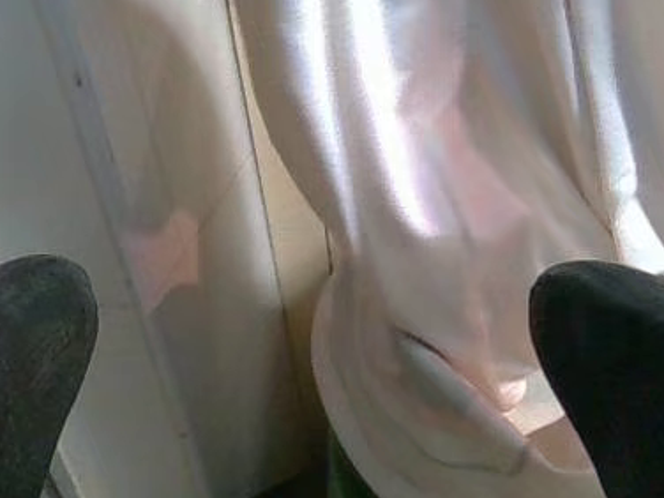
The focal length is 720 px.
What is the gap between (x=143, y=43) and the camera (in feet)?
1.61

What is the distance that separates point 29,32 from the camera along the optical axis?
40.4cm

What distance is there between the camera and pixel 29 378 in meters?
0.08

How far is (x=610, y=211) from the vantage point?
28.8 cm

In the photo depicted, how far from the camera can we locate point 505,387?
312 millimetres

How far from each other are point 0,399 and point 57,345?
1.7 cm

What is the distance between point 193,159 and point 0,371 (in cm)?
52.0

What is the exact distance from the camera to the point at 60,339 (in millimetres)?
88

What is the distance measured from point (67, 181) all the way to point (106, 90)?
0.07 meters

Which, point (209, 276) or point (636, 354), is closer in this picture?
point (636, 354)

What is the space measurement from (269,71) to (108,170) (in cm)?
25.3

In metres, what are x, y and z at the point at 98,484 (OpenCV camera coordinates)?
(-0.223, 0.224, 0.671)

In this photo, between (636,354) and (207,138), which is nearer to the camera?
(636,354)

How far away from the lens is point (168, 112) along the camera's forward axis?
531 mm

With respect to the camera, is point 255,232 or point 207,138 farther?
point 255,232

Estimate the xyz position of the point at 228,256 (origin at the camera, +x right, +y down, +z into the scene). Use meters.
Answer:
(-0.096, 0.008, 0.657)

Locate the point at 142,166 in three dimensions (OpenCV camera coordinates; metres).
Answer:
(-0.135, -0.058, 0.497)

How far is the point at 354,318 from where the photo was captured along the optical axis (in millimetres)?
364

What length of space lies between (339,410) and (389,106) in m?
0.20

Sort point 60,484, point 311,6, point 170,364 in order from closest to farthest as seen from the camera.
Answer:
point 311,6 < point 170,364 < point 60,484

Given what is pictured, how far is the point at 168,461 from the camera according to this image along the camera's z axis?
623mm

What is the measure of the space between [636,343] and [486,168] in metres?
0.21

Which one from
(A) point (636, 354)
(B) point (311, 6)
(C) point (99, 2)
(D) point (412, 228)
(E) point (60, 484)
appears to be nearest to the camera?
(A) point (636, 354)
